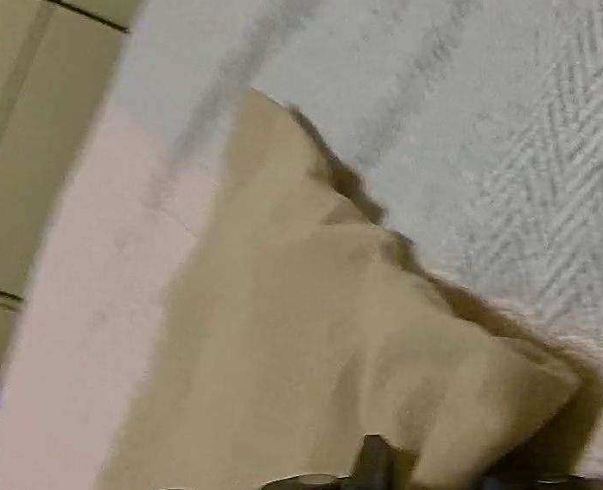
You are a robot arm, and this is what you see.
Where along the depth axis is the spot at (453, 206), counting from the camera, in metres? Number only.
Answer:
0.182
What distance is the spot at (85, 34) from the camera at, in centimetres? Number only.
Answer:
165.0
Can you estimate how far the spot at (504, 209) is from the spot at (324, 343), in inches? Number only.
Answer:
2.8
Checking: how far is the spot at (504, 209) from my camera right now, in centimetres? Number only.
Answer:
16.4
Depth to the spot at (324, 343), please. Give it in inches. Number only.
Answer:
7.8
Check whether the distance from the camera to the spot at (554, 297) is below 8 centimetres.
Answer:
no
